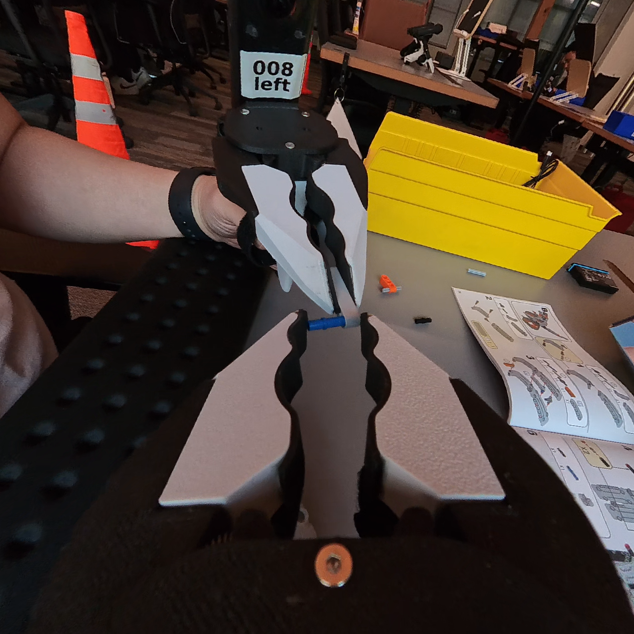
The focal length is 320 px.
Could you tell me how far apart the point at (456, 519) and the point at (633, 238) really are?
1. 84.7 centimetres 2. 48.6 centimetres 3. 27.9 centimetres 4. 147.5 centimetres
1. 84.7 centimetres
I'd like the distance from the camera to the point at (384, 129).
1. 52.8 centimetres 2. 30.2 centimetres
1. 52.8 centimetres
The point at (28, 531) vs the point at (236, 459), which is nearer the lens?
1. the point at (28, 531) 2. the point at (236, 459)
2. the point at (236, 459)
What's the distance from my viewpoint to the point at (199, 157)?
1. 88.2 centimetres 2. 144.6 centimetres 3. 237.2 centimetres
3. 237.2 centimetres
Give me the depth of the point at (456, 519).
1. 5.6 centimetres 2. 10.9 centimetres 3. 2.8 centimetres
1. 5.6 centimetres
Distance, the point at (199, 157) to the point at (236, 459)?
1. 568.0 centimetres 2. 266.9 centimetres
2. 266.9 centimetres
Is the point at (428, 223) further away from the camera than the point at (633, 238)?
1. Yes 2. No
2. No
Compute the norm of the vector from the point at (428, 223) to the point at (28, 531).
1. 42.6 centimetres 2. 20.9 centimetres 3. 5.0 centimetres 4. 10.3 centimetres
1. 42.6 centimetres
